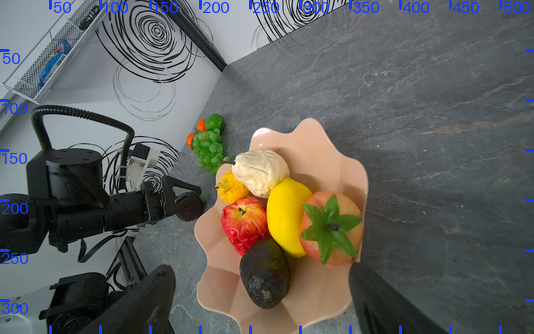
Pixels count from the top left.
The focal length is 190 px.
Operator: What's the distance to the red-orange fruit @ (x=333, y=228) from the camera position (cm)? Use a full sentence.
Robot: The picture puts the red-orange fruit @ (x=333, y=228) at a depth of 13 cm.
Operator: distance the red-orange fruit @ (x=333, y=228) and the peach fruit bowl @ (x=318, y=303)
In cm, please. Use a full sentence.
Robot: As the crow flies, the red-orange fruit @ (x=333, y=228) to the peach fruit bowl @ (x=318, y=303) is 8 cm.
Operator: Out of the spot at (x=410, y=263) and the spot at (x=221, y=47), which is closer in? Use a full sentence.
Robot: For the spot at (x=410, y=263) versus the spot at (x=221, y=47), closer to the camera is the spot at (x=410, y=263).
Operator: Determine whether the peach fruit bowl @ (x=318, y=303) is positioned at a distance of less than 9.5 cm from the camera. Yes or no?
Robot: no
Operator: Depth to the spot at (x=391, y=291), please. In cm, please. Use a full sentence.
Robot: Seen from the camera, the spot at (x=391, y=291) lies at a depth of 7 cm.
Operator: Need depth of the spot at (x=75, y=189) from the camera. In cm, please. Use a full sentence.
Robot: The range from the camera to the spot at (x=75, y=189) is 25 cm.
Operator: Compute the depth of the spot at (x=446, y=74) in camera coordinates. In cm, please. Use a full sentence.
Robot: The estimated depth of the spot at (x=446, y=74) from the camera is 23 cm.
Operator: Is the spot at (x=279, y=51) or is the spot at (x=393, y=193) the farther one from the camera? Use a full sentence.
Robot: From the camera's viewpoint, the farther of the spot at (x=279, y=51) and the spot at (x=393, y=193) is the spot at (x=279, y=51).
